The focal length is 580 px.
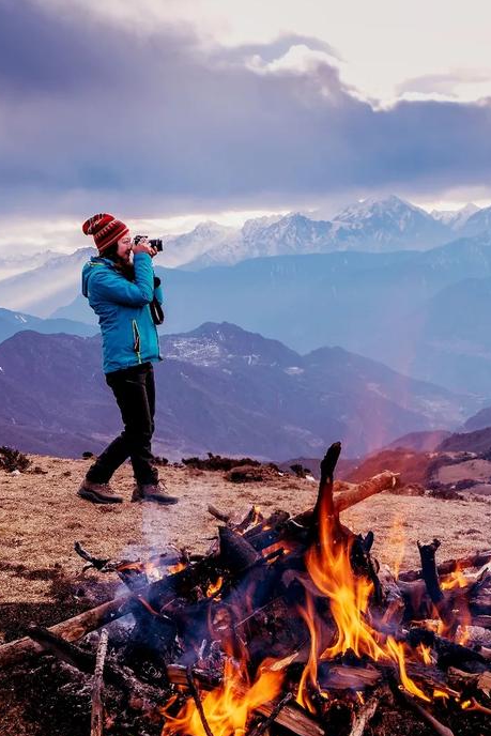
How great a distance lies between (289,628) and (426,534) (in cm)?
660

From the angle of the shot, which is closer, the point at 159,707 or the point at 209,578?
the point at 159,707

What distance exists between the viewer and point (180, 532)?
9.34m

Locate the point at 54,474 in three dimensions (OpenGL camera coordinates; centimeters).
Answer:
(-444, -247, -1395)

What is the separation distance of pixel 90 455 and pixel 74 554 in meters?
10.6

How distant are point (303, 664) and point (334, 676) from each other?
9.0 inches

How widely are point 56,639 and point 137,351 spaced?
5306 mm

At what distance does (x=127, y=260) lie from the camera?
9.12 meters

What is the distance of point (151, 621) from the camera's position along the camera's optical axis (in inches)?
185

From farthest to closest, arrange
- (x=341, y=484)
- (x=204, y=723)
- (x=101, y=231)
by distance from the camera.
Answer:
(x=341, y=484), (x=101, y=231), (x=204, y=723)

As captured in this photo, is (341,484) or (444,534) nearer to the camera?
(444,534)

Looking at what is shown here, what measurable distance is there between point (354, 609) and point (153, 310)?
21.1 feet

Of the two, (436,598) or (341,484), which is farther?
(341,484)

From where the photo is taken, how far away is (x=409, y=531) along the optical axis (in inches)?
412

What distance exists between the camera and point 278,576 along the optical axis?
4.52 meters

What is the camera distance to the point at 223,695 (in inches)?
160

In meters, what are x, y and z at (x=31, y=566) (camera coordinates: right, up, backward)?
(-2.56, -2.38, -7.26)

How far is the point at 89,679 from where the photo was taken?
185 inches

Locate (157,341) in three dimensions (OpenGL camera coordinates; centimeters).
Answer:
(-145, 44, -976)

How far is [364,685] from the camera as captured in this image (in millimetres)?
4072

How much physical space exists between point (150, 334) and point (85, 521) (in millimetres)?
3075

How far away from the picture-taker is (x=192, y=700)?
4.09 m

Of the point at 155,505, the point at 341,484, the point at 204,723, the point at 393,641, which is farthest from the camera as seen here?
the point at 341,484
